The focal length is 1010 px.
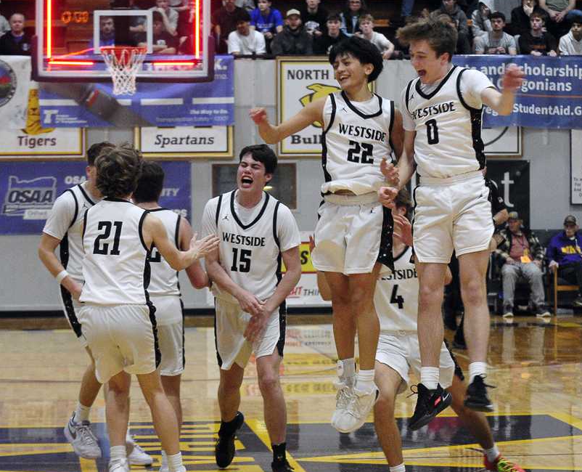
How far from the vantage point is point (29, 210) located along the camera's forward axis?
54.6 feet

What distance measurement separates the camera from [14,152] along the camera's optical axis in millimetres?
16536

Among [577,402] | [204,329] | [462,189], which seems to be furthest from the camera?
[204,329]

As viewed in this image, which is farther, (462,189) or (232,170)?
(232,170)

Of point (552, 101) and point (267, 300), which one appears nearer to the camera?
point (267, 300)

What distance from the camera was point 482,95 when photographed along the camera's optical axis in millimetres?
5820

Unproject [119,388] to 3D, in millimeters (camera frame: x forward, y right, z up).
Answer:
(6086, -1031, -917)

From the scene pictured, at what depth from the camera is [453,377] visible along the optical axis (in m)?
6.48

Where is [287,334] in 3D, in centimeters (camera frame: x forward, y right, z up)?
(1459, -6, -142)

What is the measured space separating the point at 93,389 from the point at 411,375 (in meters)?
4.37

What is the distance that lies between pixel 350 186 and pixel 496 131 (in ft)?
37.9

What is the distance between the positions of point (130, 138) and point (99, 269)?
10926mm

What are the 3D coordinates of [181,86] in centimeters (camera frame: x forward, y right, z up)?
(1627, -176, 238)

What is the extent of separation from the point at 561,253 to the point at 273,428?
11266 mm

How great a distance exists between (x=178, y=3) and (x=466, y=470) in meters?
8.33

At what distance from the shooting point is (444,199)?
19.5 feet

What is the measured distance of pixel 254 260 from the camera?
674cm

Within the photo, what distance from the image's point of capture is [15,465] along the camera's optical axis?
6.93 meters

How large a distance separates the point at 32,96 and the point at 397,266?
1113cm

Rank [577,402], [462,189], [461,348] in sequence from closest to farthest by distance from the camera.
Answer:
1. [462,189]
2. [577,402]
3. [461,348]

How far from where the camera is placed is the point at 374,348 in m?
6.34

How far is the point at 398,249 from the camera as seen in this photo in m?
6.62

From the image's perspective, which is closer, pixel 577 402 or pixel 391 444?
pixel 391 444
